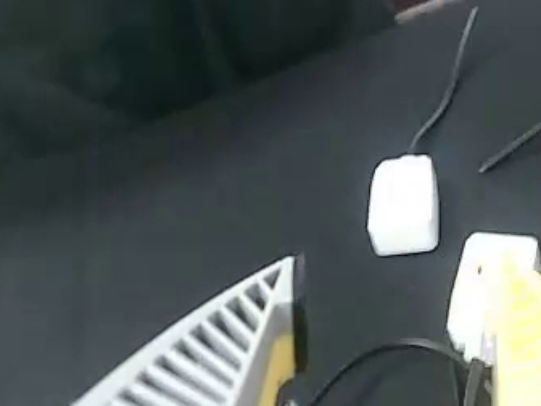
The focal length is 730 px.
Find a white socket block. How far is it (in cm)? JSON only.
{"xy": [404, 187], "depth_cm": 34.3}
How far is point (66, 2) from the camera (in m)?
0.457
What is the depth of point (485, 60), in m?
0.426
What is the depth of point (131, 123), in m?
0.511
